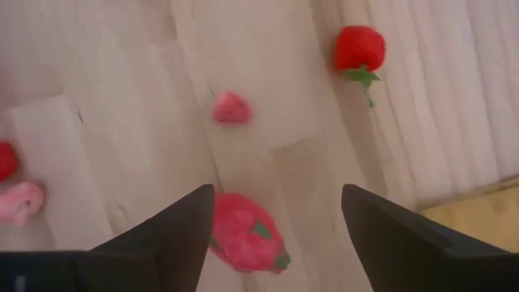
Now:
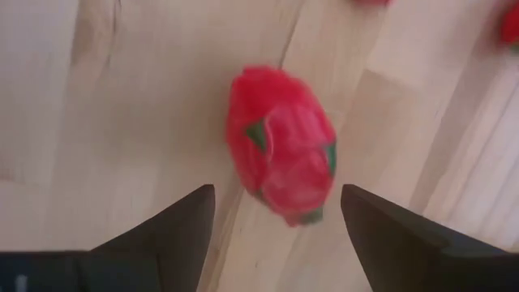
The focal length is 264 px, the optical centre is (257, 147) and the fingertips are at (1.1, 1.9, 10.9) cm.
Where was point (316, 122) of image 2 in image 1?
[248, 215]
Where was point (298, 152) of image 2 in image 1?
[238, 242]
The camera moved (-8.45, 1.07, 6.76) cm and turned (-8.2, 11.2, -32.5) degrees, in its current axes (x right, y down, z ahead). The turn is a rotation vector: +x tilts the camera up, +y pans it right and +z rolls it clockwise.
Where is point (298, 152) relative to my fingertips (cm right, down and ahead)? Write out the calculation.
Match in image 1: (238, 242)
Lens distortion: small
With the camera's turn undone = (238, 242) rotated by (8.2, -11.2, 32.5) degrees = (150, 167)
Shift in x = 150 - 298 = -148 px
Pixels from centre = 150 - 257 = -107 px
Depth = (focal length · move right - pixels from centre · move ahead) / shift = (264 · (-8.45) - (-107) · 6.76) / (-148) = (-2230.8 - (-723.32)) / (-148) = -1507.48 / (-148) = 10.2 cm
Right of the camera = (x - centre x) · depth / focal length = (298 - 257) · 10.2 / 264 = 1.6 cm
Down from the camera = (y - centre y) · depth / focal length = (152 - 147) · 10.2 / 264 = 0.2 cm
From the fingertips = (right, down, depth) - fingertips = (1.6, 0.2, 10.2) - (1.1, 1.9, 10.9) = (0.5, -1.7, -0.7) cm
Would closing now pinch that exact spot? maybe
